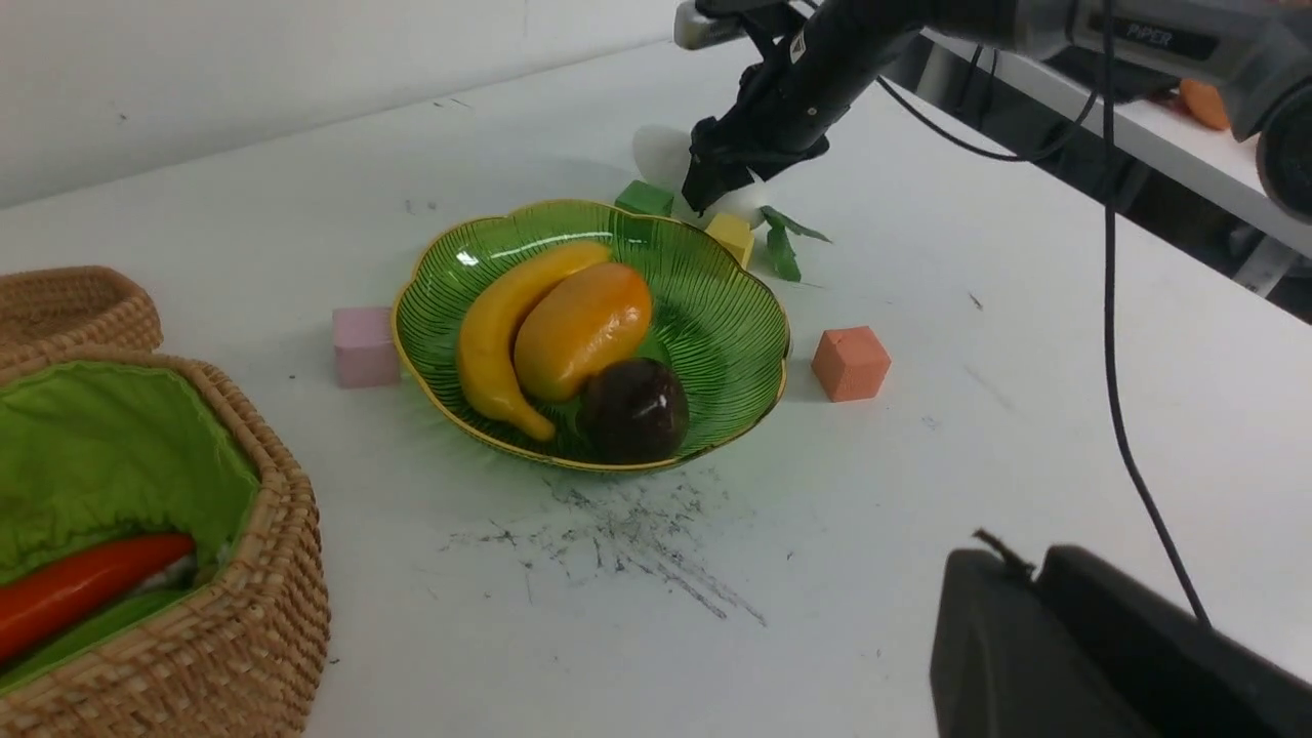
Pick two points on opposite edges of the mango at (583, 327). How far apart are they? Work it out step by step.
Actual size ≈ 9.8 cm
Endpoints: (516, 376), (645, 284)
Size in the image = √((645 - 516)² + (376 - 284)²) = 158 px
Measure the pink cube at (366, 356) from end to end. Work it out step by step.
Actual size ≈ 4.7 cm
Endpoints: (363, 307), (369, 386)
Size in the image = √((369 - 363)² + (386 - 307)²) = 79 px
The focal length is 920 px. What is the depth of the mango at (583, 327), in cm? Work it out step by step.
Depth = focal length × actual size / size in the image = 920 × 9.8 / 158 = 57.1 cm
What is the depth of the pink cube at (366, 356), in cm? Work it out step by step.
Depth = focal length × actual size / size in the image = 920 × 4.7 / 79 = 54.7 cm
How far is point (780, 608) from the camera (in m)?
0.503
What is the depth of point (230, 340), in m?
0.574
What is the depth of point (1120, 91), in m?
1.036
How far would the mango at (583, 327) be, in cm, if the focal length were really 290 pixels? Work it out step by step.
Depth = focal length × actual size / size in the image = 290 × 9.8 / 158 = 18.0 cm
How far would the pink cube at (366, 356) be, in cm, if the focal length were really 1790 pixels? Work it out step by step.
Depth = focal length × actual size / size in the image = 1790 × 4.7 / 79 = 106.5 cm
